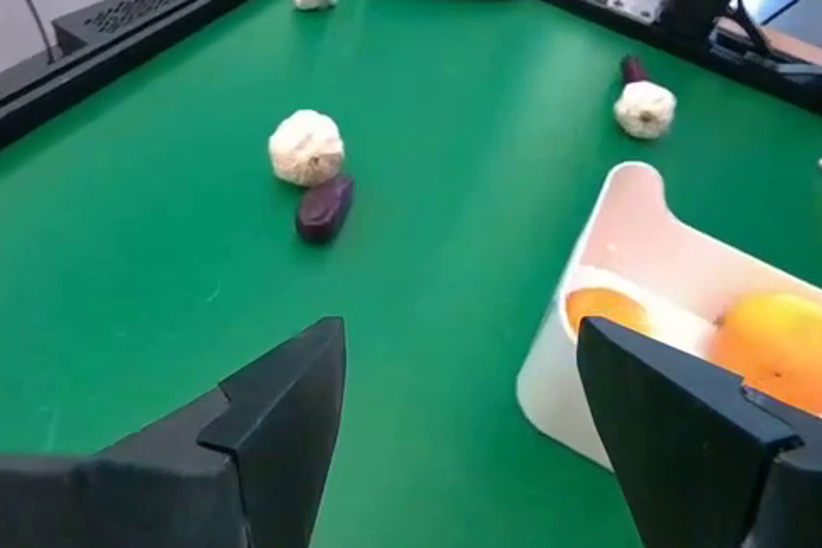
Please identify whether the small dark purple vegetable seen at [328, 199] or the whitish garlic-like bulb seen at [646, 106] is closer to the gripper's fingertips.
the small dark purple vegetable
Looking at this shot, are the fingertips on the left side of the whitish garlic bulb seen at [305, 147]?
no
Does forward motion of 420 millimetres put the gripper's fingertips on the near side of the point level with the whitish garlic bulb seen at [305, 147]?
no
